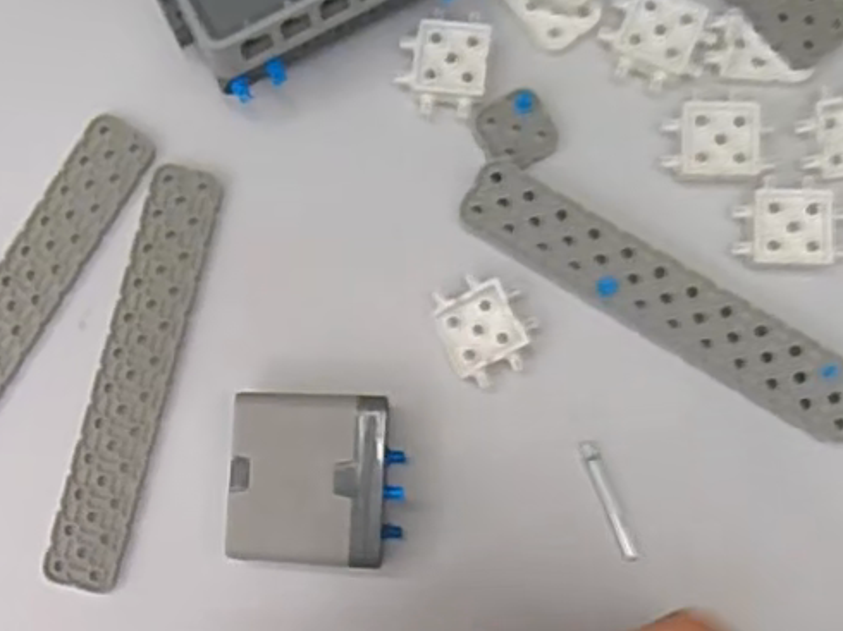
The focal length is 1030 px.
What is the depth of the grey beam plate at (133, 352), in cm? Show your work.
Edge pixels: (193, 168), (76, 589)
Real size ≈ 15.1 cm
Apparent size = √((193 − 76)² + (589 − 168)²) = 437 px
Depth = focal length × real size ÷ apparent size = 1030 × 15.1 ÷ 437 = 35.6 cm
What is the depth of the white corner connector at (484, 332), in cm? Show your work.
Edge pixels: (470, 279), (516, 372)
Real size ≈ 3.5 cm
Apparent size = √((516 − 470)² + (372 − 279)²) = 104 px
Depth = focal length × real size ÷ apparent size = 1030 × 3.5 ÷ 104 = 34.7 cm
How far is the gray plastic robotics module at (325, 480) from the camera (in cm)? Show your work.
Edge pixels: (226, 494), (401, 494)
Real size ≈ 5.8 cm
Apparent size = 401 − 226 = 175 px
Depth = focal length × real size ÷ apparent size = 1030 × 5.8 ÷ 175 = 34.1 cm
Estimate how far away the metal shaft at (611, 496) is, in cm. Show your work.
Edge pixels: (585, 442), (635, 561)
Real size ≈ 4.3 cm
Apparent size = √((635 − 585)² + (561 − 442)²) = 129 px
Depth = focal length × real size ÷ apparent size = 1030 × 4.3 ÷ 129 = 34.3 cm
